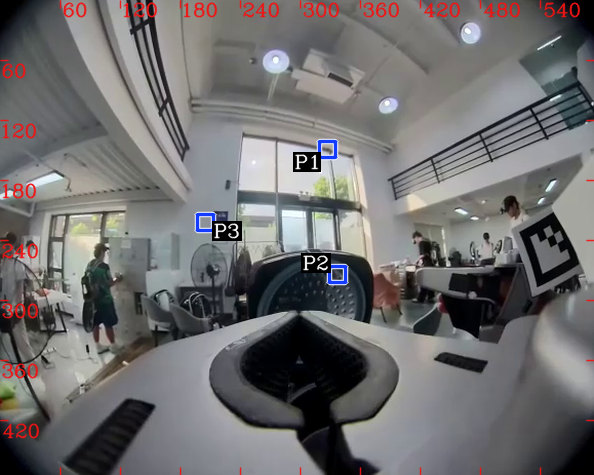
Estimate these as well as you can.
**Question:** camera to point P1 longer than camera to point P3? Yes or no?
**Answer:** yes

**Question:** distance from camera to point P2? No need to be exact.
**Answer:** From the lens, point P2 is about 0.3 meters away.

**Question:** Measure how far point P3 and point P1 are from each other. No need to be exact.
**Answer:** In the real scene, point P3 and point P1 are separated by 4.0 meters, point to point.

